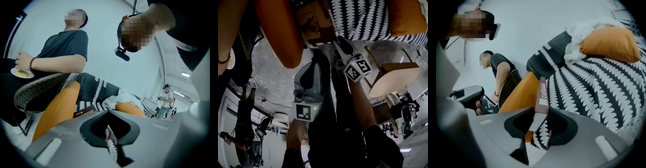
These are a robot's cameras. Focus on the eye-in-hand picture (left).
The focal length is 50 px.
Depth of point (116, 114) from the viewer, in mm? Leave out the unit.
83
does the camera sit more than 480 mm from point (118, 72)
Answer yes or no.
yes
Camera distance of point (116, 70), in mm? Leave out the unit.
702
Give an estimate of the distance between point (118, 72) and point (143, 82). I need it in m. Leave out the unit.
0.825
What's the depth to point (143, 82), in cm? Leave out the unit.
110.5
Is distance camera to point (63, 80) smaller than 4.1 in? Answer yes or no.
no
